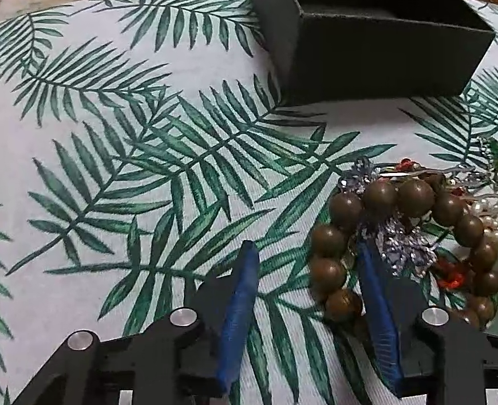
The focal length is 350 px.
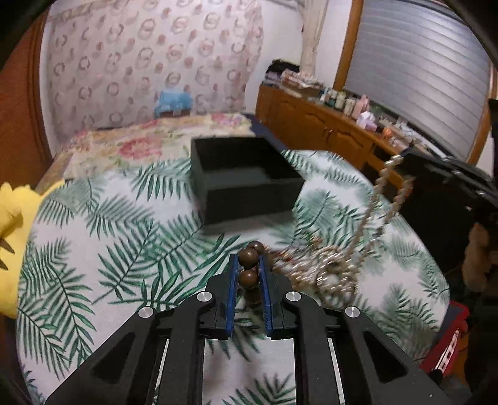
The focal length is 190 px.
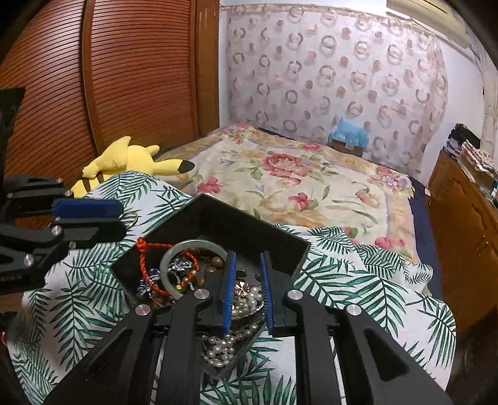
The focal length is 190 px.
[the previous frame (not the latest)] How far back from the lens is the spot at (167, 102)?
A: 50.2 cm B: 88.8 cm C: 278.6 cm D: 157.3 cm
D: 157.3 cm
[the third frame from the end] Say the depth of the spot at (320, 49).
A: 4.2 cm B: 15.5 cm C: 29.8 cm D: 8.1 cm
B: 15.5 cm
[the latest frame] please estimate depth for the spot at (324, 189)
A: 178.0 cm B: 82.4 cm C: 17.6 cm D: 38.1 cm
B: 82.4 cm
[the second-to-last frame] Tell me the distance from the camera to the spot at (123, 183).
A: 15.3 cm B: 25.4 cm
B: 25.4 cm
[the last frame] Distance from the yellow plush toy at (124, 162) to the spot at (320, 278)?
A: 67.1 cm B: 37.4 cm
A: 67.1 cm
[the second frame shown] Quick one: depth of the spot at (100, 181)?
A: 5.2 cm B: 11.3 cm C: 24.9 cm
C: 24.9 cm
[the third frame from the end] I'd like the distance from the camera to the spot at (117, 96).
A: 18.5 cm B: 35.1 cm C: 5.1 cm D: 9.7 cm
A: 18.5 cm
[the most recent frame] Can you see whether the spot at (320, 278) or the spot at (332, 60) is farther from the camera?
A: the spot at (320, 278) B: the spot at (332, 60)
B: the spot at (332, 60)
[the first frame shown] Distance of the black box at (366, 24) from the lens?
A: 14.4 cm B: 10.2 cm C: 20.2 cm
A: 14.4 cm
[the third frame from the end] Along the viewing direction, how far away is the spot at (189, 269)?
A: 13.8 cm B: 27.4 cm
A: 13.8 cm
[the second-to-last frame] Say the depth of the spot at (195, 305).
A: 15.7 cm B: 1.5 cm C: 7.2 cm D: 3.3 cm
C: 7.2 cm
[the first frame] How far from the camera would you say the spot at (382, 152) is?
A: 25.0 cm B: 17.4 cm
B: 17.4 cm
